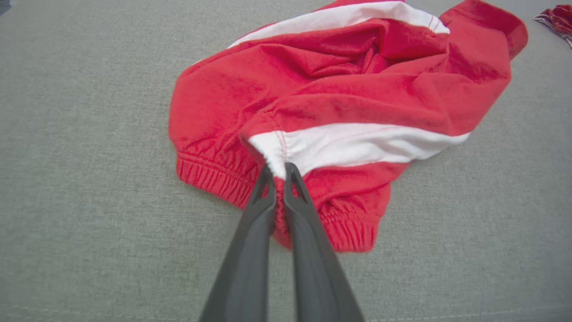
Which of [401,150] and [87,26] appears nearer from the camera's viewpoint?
[401,150]

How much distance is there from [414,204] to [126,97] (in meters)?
0.24

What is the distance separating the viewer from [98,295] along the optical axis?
4.68 inches

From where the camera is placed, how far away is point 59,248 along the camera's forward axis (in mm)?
125

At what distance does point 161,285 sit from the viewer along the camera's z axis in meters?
0.12

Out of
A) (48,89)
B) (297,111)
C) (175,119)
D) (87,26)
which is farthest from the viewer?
(87,26)

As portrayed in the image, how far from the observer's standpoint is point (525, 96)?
22.6 cm

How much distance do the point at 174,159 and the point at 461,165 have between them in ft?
0.73

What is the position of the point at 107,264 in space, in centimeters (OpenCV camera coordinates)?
(-10.7, 6.6, 12.5)

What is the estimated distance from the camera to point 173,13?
0.788 feet

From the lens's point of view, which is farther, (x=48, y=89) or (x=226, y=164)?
(x=48, y=89)

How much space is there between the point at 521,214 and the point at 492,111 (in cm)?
10.1

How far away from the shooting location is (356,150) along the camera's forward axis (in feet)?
0.43

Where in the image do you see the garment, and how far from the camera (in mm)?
(339, 94), 126 mm

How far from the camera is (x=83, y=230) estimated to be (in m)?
0.13

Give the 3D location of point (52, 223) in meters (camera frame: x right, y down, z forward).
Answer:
(-0.148, 0.045, 0.129)

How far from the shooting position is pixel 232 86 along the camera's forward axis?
0.15m

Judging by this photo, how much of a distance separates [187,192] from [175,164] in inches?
0.89
